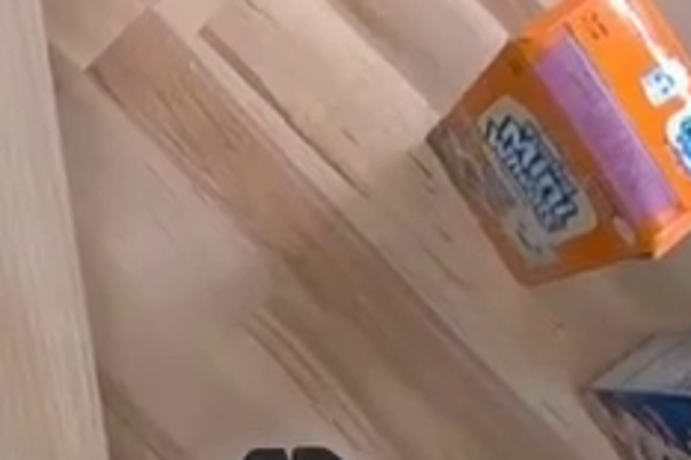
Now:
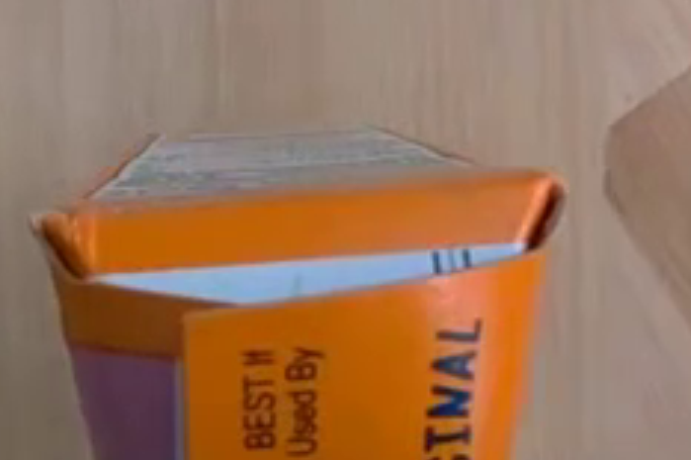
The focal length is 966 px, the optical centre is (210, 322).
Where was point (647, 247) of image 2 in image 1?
[143, 125]
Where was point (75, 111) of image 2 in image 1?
out of view
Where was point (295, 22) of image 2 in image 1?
out of view
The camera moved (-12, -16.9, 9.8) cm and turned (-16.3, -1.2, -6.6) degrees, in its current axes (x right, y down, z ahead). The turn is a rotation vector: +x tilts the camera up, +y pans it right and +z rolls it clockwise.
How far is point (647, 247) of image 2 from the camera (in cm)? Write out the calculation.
In image 1: (143, 125)
Lens distortion: small
Corrected for the turn = (143, 125) rotated by (16.3, 1.2, 6.6) degrees = (200, -193)
Parallax in x = 200 - 647 = -447 px
Pixels from centre = 200 - 210 = -10 px
Depth = (focal length · move right - pixels from centre · move ahead) / parallax = (966 · (-12) - (-10) · 9.8) / (-447) = (-11592 - (-98)) / (-447) = -11494 / (-447) = 25.7 cm
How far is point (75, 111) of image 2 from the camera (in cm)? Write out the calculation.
In image 1: out of view, so can't triangulate
Depth by eye ≈ 20.9 cm
